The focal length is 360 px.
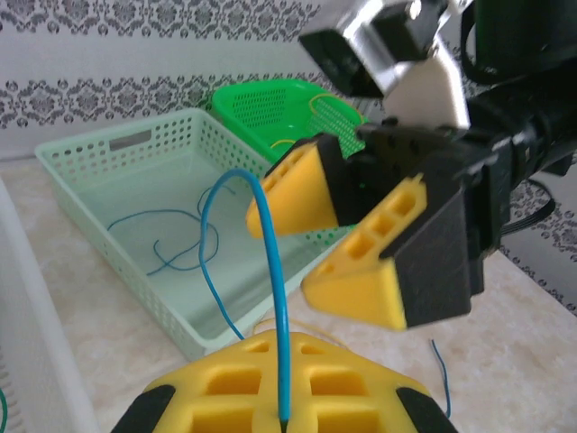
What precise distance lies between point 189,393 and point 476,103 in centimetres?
19.2

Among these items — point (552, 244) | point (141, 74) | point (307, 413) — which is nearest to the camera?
point (307, 413)

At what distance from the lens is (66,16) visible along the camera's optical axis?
45.4 centimetres

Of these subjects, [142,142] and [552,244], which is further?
[552,244]

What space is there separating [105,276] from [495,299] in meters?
0.579

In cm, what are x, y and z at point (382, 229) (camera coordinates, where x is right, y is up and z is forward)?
(3.9, -0.4, 13.6)

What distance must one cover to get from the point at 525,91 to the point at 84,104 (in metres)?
0.569

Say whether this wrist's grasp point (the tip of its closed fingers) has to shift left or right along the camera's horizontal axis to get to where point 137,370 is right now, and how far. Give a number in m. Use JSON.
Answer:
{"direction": "left", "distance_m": 0.148}

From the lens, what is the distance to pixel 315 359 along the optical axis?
7.4 cm

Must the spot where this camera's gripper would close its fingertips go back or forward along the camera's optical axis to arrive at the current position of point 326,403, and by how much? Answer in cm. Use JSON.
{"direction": "back", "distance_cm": 3.4}

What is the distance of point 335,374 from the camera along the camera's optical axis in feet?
0.235

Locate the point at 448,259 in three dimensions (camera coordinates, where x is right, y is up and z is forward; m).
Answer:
(0.061, -0.015, 0.129)

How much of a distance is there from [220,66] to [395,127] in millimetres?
528

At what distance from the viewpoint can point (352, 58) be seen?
15.3 centimetres

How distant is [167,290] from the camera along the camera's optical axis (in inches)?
16.71

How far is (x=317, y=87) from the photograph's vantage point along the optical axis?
727 millimetres

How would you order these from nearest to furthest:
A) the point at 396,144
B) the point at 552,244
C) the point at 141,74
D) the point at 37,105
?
the point at 396,144
the point at 37,105
the point at 141,74
the point at 552,244

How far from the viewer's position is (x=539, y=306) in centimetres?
58.5

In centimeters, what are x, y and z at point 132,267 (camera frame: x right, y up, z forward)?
(-14.7, -4.7, 34.7)

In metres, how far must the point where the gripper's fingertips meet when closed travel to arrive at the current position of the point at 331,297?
0.046

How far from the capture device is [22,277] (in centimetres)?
28.7

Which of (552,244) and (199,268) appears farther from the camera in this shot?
(552,244)

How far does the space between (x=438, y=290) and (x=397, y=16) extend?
10.4 centimetres

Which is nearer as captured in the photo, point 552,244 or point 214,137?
point 214,137

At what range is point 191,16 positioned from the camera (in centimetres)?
54.1

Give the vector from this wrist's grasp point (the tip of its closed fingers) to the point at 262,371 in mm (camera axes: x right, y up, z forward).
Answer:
(-5, 4, -23)

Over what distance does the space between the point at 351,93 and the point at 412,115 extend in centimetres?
3.3
